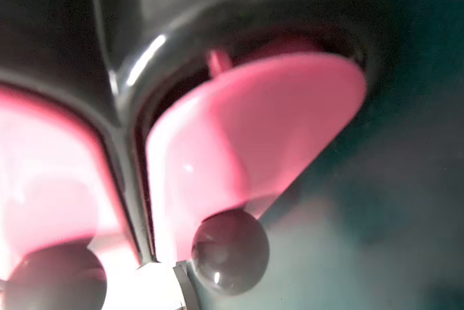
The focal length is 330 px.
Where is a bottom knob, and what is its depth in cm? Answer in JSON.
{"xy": [230, 249], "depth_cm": 11.5}
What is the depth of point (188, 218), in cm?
11.3
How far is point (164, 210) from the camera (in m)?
0.101
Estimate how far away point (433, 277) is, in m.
0.080
